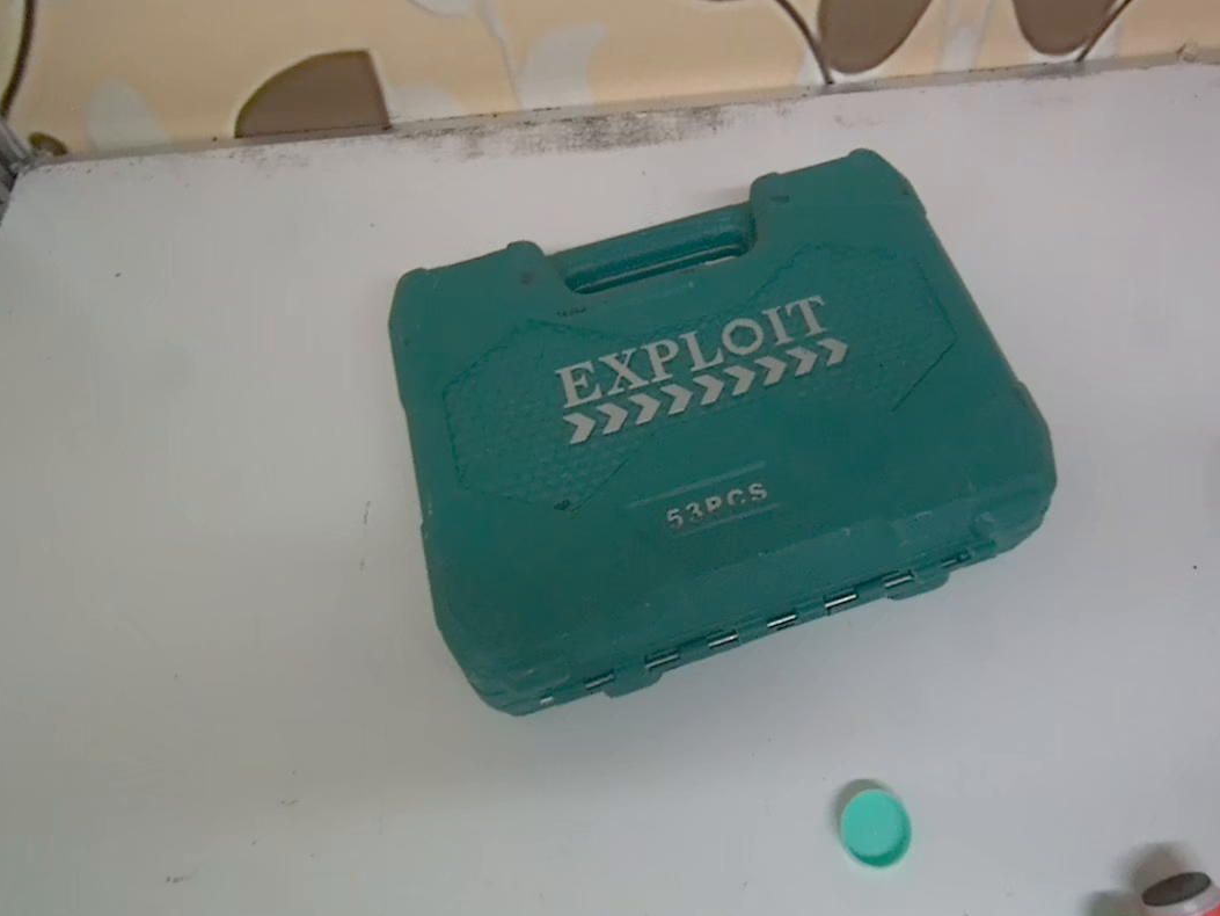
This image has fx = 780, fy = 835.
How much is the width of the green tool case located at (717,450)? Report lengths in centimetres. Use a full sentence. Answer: The width across the green tool case located at (717,450) works out to 23.8 cm.
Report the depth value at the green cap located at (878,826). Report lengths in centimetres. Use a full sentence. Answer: The range from the camera to the green cap located at (878,826) is 29.4 cm.
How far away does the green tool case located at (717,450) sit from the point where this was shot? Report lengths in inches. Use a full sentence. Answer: The z-distance from the camera to the green tool case located at (717,450) is 11.9 in.
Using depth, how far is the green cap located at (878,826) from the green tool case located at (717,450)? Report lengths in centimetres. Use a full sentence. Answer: The distance of the green cap located at (878,826) from the green tool case located at (717,450) is about 14.8 cm.
